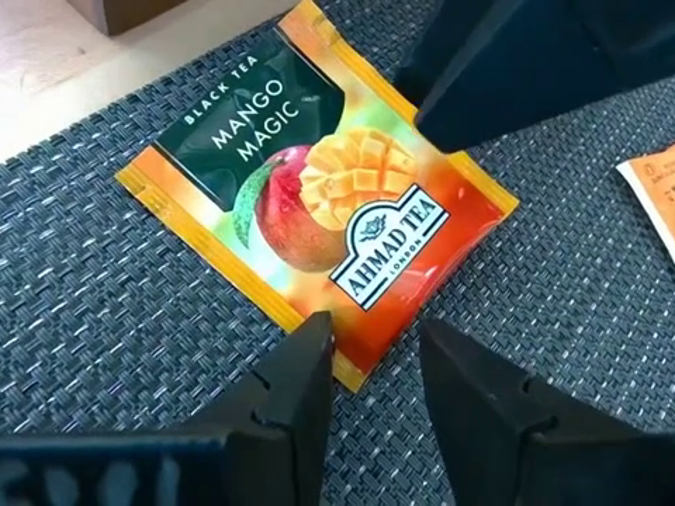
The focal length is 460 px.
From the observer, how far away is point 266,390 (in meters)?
0.068

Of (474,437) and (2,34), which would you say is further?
(2,34)

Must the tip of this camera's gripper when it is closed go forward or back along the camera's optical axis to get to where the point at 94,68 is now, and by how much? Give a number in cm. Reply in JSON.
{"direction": "forward", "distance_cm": 2.2}

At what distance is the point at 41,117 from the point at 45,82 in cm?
1.1

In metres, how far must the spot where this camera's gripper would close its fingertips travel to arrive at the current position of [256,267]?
0.039

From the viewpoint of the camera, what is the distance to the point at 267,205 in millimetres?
125

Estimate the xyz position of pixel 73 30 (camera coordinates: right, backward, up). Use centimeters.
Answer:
(-7.8, -13.3, 6.6)

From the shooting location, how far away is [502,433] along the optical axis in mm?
66

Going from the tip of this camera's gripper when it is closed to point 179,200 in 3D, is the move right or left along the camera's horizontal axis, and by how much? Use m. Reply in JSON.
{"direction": "left", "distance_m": 0.053}

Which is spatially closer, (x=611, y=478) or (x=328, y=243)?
(x=611, y=478)

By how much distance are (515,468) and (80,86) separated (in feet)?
0.462

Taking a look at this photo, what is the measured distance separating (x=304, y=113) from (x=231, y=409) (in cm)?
9.1

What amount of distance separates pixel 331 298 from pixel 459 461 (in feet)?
0.178

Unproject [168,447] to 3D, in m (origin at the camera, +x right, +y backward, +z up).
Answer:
(-0.013, -0.035, -0.015)

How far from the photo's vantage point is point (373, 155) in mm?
128

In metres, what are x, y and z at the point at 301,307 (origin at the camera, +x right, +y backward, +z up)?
(-0.010, -0.123, -0.015)

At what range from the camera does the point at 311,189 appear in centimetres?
12.6

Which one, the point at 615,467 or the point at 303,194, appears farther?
the point at 303,194

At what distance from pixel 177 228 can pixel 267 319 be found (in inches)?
1.36

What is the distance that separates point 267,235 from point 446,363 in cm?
6.1

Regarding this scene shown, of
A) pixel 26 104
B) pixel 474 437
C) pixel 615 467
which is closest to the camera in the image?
pixel 615 467

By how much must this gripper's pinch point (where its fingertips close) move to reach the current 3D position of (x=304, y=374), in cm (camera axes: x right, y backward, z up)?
(-1.5, 3.4, 0.0)

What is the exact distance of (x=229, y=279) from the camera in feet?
0.405

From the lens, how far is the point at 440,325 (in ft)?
0.330

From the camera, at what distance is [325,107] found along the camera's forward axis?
130mm

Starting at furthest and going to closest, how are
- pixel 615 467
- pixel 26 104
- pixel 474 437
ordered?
pixel 26 104 > pixel 474 437 > pixel 615 467

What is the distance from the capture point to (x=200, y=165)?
0.410 feet
